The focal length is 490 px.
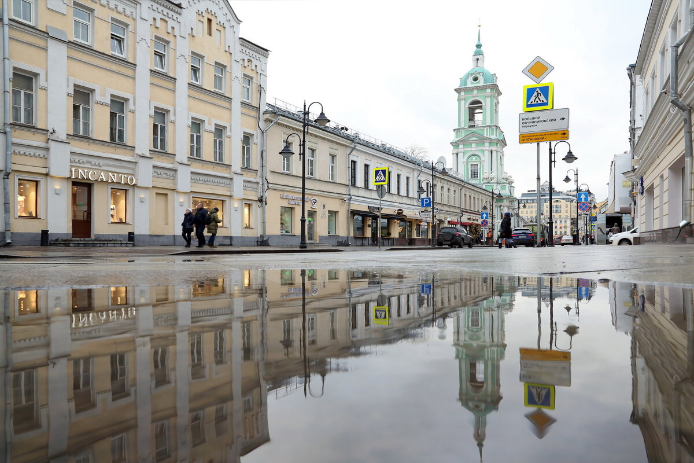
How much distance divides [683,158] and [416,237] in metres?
31.5

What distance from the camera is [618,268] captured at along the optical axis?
15.3 feet

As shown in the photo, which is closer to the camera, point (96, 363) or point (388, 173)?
point (96, 363)

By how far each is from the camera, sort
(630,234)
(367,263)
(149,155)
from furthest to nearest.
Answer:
1. (630,234)
2. (149,155)
3. (367,263)

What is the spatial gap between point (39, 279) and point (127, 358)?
3731 mm

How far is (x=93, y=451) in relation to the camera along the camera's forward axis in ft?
2.22

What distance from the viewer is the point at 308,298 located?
2539 mm

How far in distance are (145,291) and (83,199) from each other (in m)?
19.3

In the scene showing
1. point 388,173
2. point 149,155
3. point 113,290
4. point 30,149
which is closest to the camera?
point 113,290

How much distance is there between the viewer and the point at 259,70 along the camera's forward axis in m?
28.6

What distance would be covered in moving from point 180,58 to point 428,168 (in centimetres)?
3002

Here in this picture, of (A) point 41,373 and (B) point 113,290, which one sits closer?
(A) point 41,373

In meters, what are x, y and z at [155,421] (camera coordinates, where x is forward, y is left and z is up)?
(0.77, 0.30, -0.30)

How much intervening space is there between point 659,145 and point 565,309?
20.6 meters

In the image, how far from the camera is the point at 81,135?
19.4 meters

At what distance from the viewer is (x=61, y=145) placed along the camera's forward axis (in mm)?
18438

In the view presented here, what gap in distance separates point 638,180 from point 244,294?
99.5 feet

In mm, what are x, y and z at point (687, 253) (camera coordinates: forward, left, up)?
(8141, -5678, -371)

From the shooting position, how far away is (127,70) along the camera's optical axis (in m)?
21.4

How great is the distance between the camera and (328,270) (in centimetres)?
524

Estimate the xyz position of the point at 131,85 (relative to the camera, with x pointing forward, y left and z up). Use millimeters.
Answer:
(21578, 9527, 6458)

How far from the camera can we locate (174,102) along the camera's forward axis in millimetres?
23438

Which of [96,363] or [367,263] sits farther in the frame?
[367,263]
